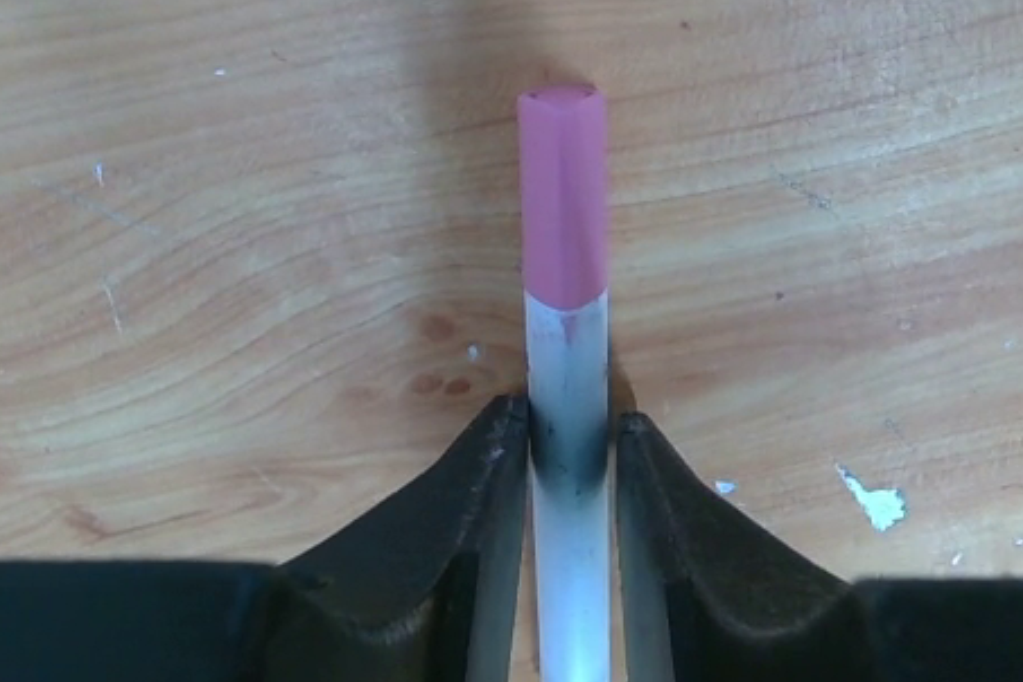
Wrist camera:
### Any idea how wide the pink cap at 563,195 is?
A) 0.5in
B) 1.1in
A) 0.5in

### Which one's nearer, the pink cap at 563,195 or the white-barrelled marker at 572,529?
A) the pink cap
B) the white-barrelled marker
A) the pink cap

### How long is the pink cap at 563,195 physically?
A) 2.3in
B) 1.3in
B) 1.3in

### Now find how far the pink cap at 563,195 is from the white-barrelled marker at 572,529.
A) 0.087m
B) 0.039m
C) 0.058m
C) 0.058m

